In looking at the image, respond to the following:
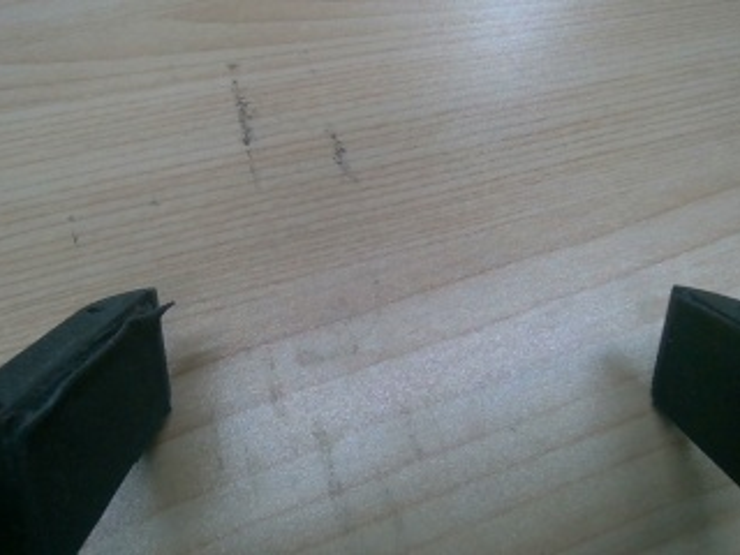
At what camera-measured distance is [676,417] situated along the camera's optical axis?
91mm

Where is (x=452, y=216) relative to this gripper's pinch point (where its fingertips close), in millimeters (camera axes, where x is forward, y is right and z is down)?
(2, 12, -22)

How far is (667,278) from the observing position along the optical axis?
4.30 inches

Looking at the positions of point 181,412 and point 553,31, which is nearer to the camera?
point 181,412

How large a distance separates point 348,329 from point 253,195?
1.58 inches

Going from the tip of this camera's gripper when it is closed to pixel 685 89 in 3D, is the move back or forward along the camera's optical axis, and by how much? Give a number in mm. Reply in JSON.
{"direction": "forward", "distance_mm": 21}

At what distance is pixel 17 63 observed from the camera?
0.14 metres

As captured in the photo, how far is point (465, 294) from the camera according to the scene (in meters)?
0.11

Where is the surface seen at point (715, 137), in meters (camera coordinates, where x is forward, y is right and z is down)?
(0.127, 0.087, -0.035)

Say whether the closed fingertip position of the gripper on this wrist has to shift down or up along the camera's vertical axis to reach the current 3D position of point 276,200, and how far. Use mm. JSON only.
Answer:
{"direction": "up", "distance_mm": 26}

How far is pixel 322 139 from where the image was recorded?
0.12 m

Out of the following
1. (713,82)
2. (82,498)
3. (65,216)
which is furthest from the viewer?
(713,82)

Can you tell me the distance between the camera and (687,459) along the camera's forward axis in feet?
0.30

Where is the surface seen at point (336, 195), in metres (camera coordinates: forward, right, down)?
(0.117, -0.008, -0.019)

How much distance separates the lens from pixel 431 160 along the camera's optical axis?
0.401 feet

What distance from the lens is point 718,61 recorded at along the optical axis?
0.14 meters

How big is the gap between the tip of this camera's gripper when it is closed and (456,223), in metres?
0.02

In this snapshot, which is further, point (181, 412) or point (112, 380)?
point (181, 412)

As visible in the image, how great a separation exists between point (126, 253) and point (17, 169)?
3.9 cm

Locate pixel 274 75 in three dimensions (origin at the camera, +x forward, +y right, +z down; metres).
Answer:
(0.134, -0.026, -0.054)

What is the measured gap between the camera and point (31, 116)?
0.13 m

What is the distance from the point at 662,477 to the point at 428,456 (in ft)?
0.14

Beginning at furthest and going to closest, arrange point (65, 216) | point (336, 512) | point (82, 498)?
point (65, 216) → point (336, 512) → point (82, 498)

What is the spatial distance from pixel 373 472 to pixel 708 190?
101 mm

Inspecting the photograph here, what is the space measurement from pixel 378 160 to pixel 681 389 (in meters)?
0.08

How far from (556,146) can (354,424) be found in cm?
8.3

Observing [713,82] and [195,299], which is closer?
[195,299]
